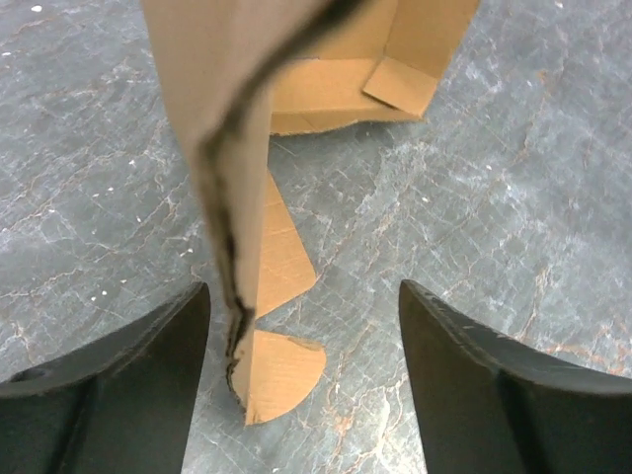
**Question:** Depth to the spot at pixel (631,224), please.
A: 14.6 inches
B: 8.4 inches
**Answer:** A

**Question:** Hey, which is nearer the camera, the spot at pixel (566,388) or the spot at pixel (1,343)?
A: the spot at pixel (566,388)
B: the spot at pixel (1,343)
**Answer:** A

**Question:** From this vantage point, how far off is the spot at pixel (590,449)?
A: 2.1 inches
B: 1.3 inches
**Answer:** A

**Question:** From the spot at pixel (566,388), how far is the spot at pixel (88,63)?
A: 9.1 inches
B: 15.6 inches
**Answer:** B

